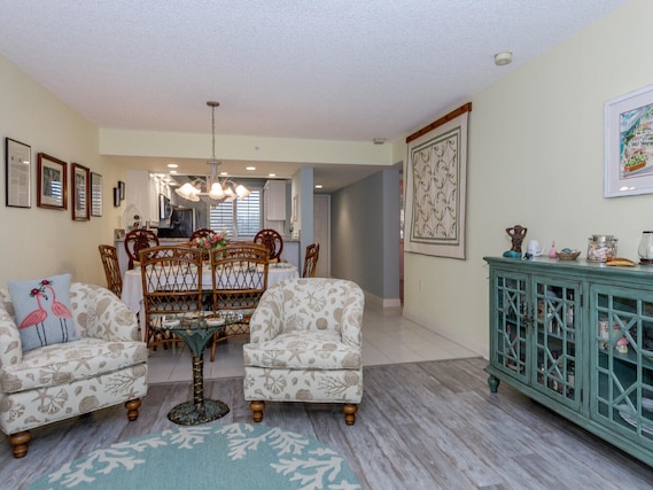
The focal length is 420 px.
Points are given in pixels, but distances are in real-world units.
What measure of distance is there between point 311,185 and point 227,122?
1801 mm

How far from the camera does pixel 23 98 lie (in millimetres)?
3424

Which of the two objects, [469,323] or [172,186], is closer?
[469,323]

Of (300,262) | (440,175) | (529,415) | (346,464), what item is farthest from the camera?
(300,262)

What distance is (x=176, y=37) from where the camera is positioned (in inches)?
110

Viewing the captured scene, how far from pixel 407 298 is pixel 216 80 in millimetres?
3573

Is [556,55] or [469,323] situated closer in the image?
[556,55]

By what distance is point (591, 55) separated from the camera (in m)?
2.62

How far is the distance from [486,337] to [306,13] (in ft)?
9.86

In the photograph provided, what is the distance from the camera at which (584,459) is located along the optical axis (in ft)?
6.74

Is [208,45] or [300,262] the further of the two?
[300,262]

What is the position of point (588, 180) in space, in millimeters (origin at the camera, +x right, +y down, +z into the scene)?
(1690, -416, 2646)

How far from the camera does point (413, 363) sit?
143 inches

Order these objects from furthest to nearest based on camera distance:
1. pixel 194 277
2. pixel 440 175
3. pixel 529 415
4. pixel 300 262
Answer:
pixel 300 262
pixel 440 175
pixel 194 277
pixel 529 415

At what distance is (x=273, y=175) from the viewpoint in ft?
23.3

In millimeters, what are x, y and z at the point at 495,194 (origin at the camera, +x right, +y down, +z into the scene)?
(1490, -446, 3633)

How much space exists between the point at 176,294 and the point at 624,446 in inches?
128

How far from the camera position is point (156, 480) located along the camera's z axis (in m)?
1.89

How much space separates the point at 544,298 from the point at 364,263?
17.0ft

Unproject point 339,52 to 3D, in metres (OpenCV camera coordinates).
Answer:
(0.09, -1.40, 3.01)

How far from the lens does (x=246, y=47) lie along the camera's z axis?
2.95 m

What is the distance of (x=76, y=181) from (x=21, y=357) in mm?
2822

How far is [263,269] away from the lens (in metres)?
3.91
